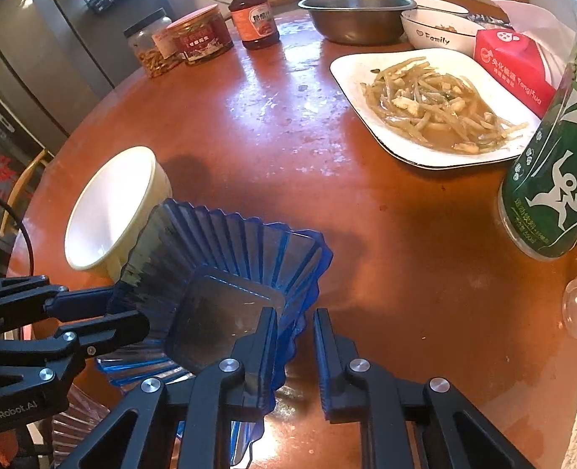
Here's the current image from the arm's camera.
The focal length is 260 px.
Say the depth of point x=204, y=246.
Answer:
15.4 cm
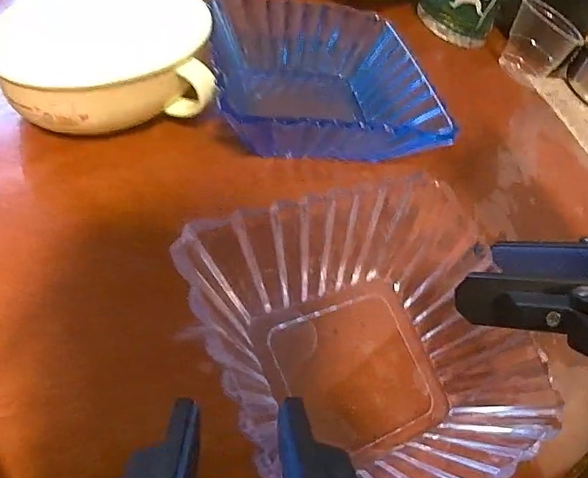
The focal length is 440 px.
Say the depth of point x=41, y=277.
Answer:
15.5 cm
